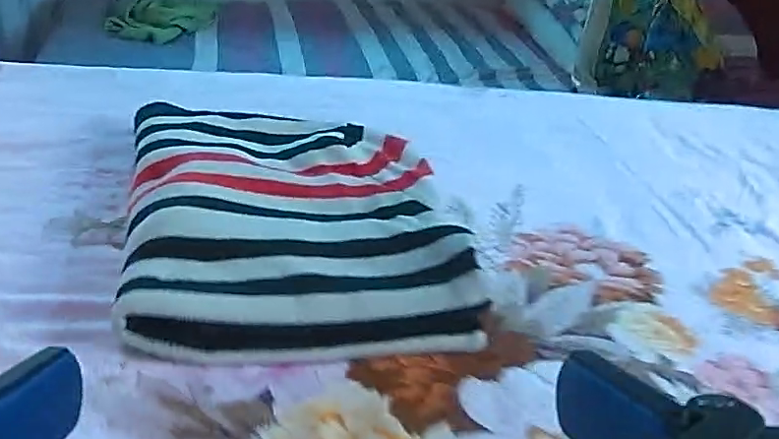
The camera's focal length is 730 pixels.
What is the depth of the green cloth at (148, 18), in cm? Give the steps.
True span ≈ 27.9 cm
Edge pixels: (107, 17), (212, 22)
Span in pixels = √((212 − 107)² + (22 − 17)²) = 105 px
Distance = focal length × true span / span in pixels = 730 × 27.9 / 105 = 194.0 cm
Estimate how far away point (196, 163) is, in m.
0.514
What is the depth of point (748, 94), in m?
1.572
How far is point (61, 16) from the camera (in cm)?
187.1
